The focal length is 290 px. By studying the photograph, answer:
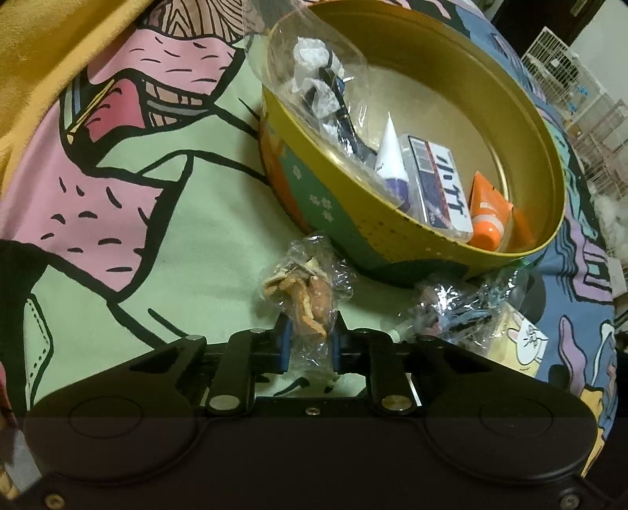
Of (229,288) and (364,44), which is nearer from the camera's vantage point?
(229,288)

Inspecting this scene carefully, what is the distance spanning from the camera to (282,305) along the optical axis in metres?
0.146

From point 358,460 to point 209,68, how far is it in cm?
30.0

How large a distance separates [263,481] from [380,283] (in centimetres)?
17.6

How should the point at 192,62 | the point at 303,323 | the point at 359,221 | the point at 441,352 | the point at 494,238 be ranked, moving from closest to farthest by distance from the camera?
the point at 441,352, the point at 303,323, the point at 359,221, the point at 494,238, the point at 192,62

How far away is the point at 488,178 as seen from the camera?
0.869ft

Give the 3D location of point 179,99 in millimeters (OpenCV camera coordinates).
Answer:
(-115, -128, 213)

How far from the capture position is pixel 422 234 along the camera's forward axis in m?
0.138

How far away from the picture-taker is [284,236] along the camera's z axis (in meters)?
0.200

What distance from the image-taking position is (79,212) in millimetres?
157

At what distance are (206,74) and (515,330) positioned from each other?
33.8cm

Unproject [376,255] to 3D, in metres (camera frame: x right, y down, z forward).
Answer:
(0.039, 0.006, 0.175)

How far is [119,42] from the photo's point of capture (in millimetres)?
216

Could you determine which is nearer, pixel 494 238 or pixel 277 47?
pixel 277 47

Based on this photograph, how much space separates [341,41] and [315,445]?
280 millimetres

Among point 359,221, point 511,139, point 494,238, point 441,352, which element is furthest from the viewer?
point 511,139

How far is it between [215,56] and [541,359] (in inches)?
15.96

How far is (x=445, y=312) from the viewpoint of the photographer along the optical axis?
159 millimetres

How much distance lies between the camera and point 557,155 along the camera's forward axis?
19.7 cm

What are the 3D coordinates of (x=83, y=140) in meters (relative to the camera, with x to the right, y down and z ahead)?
(-0.194, -0.090, 0.179)

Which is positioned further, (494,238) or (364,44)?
(364,44)

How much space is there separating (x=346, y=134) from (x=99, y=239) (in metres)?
0.186

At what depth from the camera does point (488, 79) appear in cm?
24.8
